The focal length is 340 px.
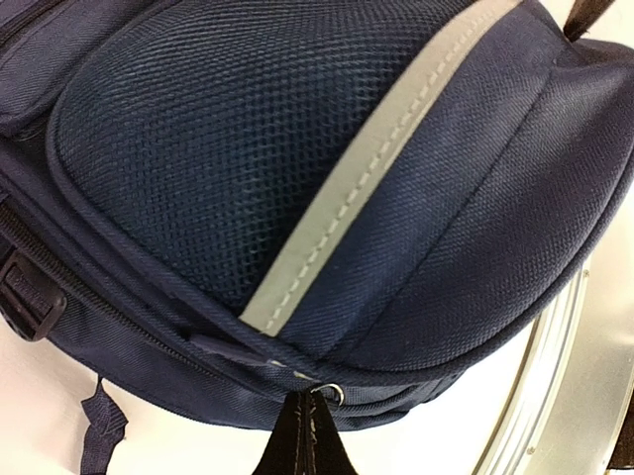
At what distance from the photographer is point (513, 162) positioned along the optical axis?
0.077 m

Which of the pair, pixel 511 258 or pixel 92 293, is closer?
pixel 511 258

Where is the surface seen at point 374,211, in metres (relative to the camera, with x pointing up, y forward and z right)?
(0.005, 0.075, 0.015)

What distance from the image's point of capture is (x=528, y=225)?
0.243 feet

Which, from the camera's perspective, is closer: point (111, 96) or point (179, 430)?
point (111, 96)

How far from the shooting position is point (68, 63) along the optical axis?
90 millimetres

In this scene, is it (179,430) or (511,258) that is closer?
(511,258)

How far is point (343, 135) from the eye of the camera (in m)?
0.072

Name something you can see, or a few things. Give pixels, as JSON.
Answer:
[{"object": "small metal ring", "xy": [338, 391]}]

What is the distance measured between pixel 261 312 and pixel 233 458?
7.10 inches

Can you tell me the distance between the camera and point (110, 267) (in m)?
0.089

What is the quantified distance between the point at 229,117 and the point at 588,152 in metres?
0.097

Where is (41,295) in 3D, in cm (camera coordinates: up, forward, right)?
(-2.6, 10.4, -10.6)

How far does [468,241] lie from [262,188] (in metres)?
0.053

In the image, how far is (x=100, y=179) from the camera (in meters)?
0.079

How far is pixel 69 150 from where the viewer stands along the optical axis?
0.262ft

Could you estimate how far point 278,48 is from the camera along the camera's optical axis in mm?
72

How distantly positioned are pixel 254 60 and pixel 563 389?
1.616 feet
